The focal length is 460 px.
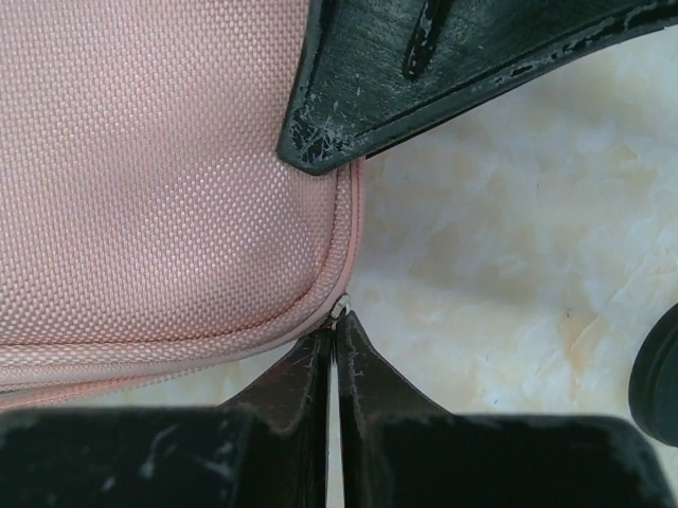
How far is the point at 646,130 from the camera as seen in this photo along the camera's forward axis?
242 millimetres

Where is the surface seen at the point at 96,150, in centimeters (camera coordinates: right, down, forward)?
(-5.6, -2.4, 10.6)

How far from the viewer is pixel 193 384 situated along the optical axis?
205 millimetres

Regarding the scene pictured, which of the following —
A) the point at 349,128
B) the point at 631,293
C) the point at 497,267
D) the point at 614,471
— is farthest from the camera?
the point at 631,293

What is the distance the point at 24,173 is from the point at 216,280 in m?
0.049

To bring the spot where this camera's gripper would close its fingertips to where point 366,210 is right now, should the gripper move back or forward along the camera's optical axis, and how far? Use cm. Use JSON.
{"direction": "forward", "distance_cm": 5.9}

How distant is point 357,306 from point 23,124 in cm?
15.0

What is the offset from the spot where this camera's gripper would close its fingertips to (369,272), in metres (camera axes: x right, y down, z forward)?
(0.015, -0.013, 0.067)

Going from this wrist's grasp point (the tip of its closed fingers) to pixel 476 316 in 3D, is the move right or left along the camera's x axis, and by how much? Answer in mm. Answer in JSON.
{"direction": "right", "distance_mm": 73}

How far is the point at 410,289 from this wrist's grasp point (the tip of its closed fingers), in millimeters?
84

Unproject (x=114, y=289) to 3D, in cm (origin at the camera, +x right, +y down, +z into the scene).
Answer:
(-5.2, 0.8, 10.6)

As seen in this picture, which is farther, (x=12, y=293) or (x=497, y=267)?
(x=497, y=267)

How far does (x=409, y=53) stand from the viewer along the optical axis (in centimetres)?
8.7

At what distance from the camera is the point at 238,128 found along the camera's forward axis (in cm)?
10.9

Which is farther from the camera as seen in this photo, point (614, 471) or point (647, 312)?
point (647, 312)

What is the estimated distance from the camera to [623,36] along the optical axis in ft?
0.227

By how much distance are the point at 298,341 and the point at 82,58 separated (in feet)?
0.270

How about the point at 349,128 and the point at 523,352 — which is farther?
the point at 523,352

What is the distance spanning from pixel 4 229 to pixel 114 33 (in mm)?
51

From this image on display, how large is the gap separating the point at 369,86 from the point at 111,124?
60 millimetres

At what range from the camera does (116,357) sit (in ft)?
0.342

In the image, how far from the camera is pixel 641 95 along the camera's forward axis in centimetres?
23.5

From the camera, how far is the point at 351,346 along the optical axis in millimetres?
108

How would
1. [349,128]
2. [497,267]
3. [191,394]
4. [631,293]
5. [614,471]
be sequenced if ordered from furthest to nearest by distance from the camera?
[631,293], [497,267], [191,394], [349,128], [614,471]

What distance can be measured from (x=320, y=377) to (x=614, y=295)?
9.45 inches

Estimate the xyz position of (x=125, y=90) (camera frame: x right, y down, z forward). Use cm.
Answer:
(-4.9, -3.7, 10.5)

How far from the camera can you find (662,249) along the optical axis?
0.872ft
